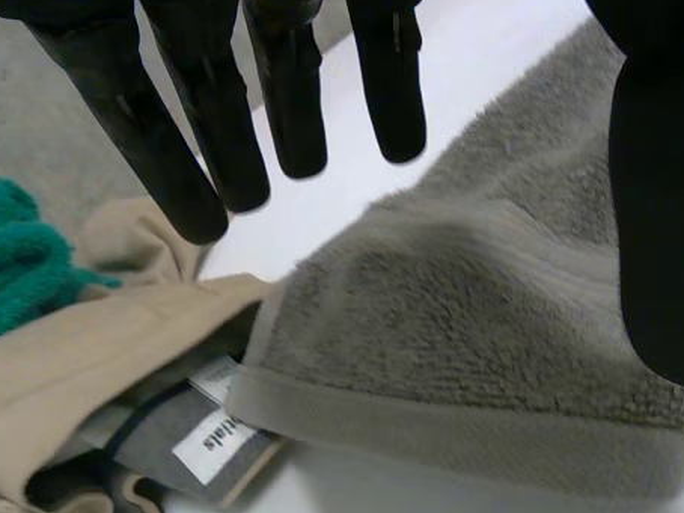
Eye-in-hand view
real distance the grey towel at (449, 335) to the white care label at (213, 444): 9.5 cm.
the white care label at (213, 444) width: 2.3 cm.
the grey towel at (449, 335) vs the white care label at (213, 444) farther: The white care label.
